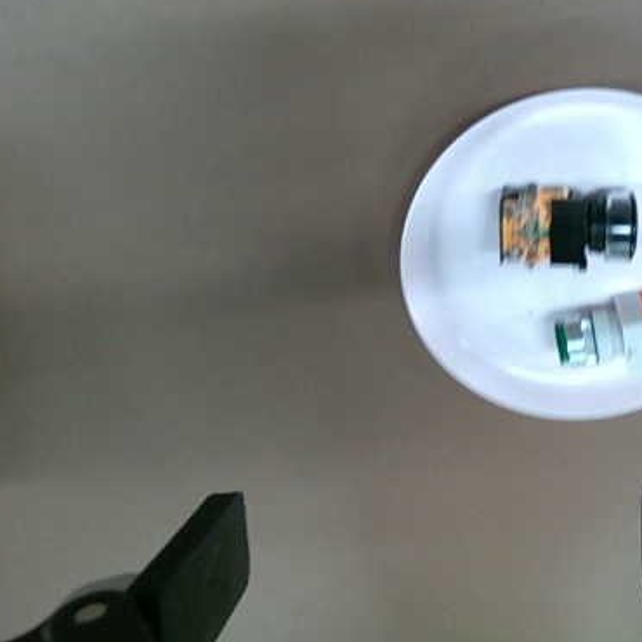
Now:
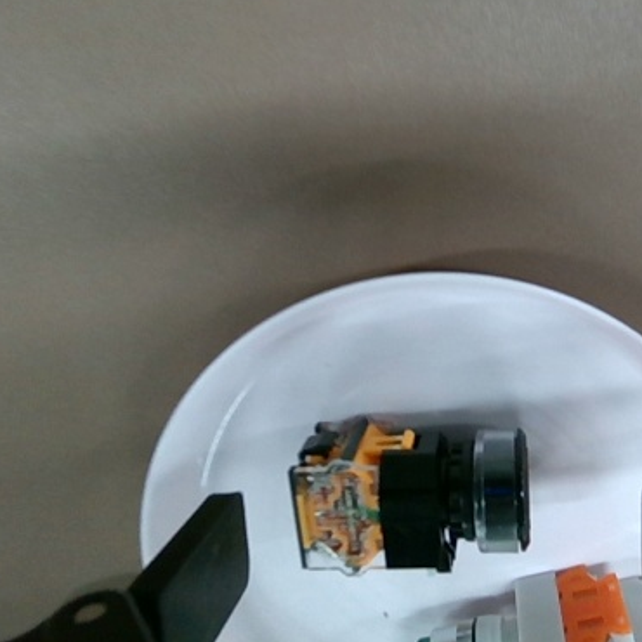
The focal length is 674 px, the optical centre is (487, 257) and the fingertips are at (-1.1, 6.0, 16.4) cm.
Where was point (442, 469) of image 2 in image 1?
[587, 211]
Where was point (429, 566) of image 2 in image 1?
[576, 264]
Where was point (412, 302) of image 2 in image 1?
[574, 109]
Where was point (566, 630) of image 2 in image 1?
out of view
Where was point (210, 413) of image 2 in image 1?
[446, 173]
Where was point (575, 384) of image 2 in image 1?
out of view
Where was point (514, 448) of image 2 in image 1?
[629, 202]
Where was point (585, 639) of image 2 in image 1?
out of view
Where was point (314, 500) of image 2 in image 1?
[513, 223]
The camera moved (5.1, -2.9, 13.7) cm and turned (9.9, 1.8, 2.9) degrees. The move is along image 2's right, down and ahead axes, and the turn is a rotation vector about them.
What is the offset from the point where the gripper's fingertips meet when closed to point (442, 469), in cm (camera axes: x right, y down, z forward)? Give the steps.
Match in image 1: (587, 211)
Lens distortion: small
Without the rotation = (587, 211) rotated by (-9.9, -1.8, -2.9) degrees = (566, 323)
Disparity in y = 323 − 469 = -146 px
Pixels from centre = 323 − 257 = 66 px
Depth = (focal length × move down − pixels from centre × move ahead) / disparity = (674 × (-2.9) − 66 × 13.7) / (-146) = (-1954.6 − 904.2) / (-146) = -2858.8 / (-146) = 19.6 cm
Right of the camera = (x − centre x) × depth / focal length = (442 − 487) × 19.6 / 674 = -1.3 cm
Down from the camera = (y − centre y) × depth / focal length = (469 − 257) × 19.6 / 674 = 6.2 cm
From the fingertips = (right, down, depth) − fingertips = (-1.3, 6.2, 19.6) − (-1.1, 6.0, 16.4) = (-0.2, 0.2, 3.2) cm
Between the fingers? no
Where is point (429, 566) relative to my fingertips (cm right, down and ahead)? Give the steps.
Match in image 1: (576, 264)
Lens distortion: small
Without the rotation = (576, 264) rotated by (-9.9, -1.8, -2.9) degrees = (559, 377)
Disparity in y = 377 − 566 = -189 px
Pixels from centre = 377 − 257 = 120 px
Depth = (focal length × move down − pixels from centre × move ahead) / disparity = (674 × (-2.9) − 120 × 13.7) / (-189) = (-1954.6 − 1644) / (-189) = -3598.6 / (-189) = 19.0 cm
Right of the camera = (x − centre x) × depth / focal length = (429 − 487) × 19.0 / 674 = -1.6 cm
Down from the camera = (y − centre y) × depth / focal length = (566 − 257) × 19.0 / 674 = 8.7 cm
From the fingertips = (right, down, depth) − fingertips = (-1.6, 8.7, 19.0) − (-1.1, 6.0, 16.4) = (-0.5, 2.7, 2.6) cm
Between the fingers? no
